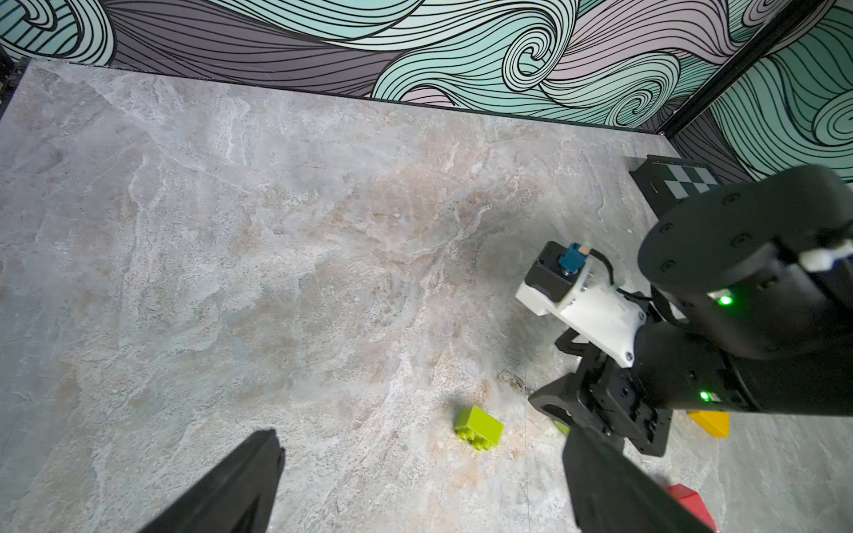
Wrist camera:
Compared with the fingertips, the small lime brick at [478, 428] sits off to the side by 5.0 cm right.
Relative to the camera, the small lime brick at [478, 428] sits at a depth of 26.3 cm.
